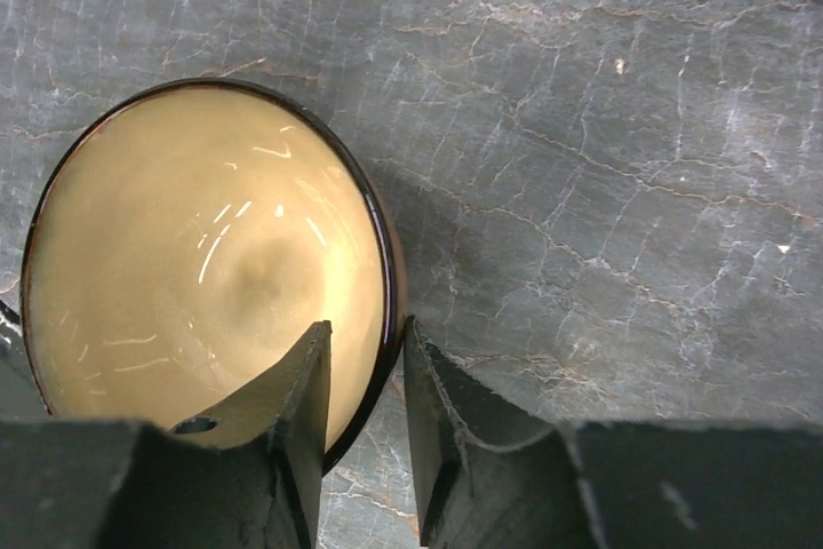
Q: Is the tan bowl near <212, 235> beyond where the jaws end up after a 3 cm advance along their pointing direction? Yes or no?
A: Yes
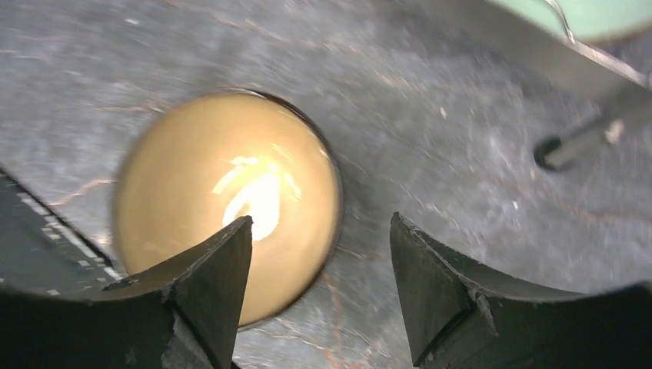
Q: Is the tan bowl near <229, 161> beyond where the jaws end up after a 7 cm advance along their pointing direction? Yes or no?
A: No
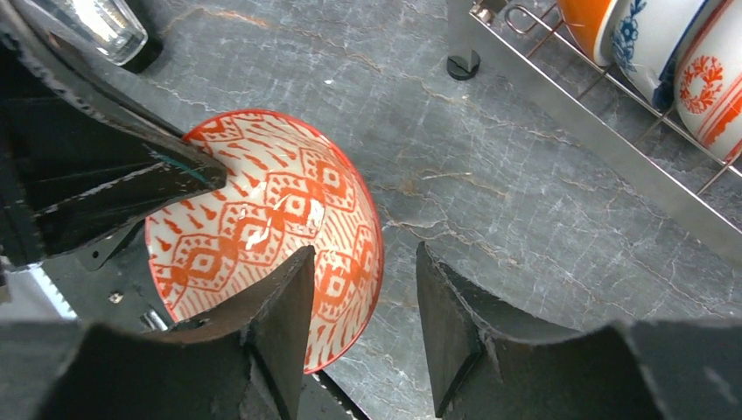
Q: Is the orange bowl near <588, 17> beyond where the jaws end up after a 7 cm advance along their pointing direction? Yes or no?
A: Yes
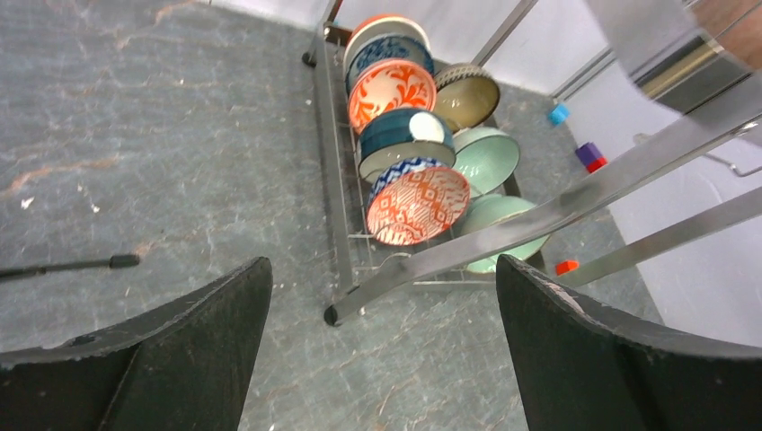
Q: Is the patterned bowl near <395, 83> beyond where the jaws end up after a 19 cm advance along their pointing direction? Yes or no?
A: Yes
